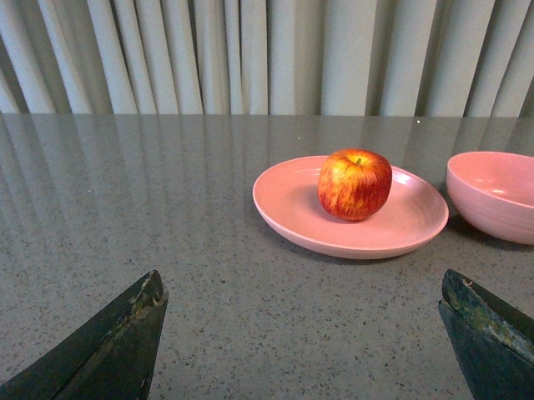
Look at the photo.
Operator: lateral delta fingertips to the apple at (355,182)
Robot: Roughly 7.2 cm right for the apple at (355,182).
Operator: What depth does the camera see the apple at (355,182) at?
Robot: Estimated at 30.1 cm.
Operator: how far ahead of the gripper tips is the plate at (288,195) along its axis
Robot: I'd say 25.2 cm.
Operator: Is my end effector aligned on the plate at (288,195) inside 5 cm? Reply YES or NO.
Robot: NO.
